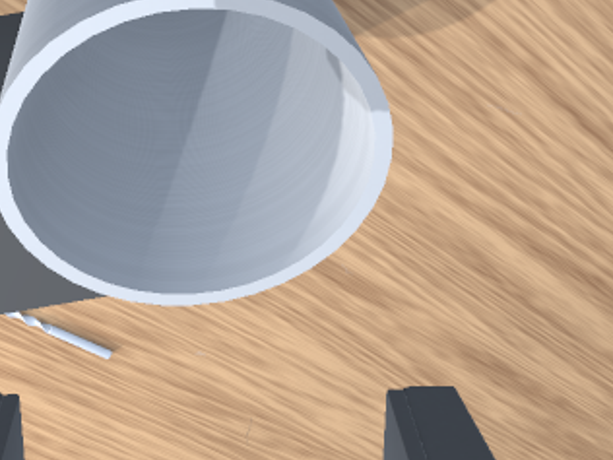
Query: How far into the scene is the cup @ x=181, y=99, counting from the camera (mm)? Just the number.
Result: 221
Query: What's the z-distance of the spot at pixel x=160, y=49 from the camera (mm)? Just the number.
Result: 232
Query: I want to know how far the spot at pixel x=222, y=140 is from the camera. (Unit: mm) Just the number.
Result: 212
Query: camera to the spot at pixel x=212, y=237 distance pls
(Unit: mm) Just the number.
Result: 196
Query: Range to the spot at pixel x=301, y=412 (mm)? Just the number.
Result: 398
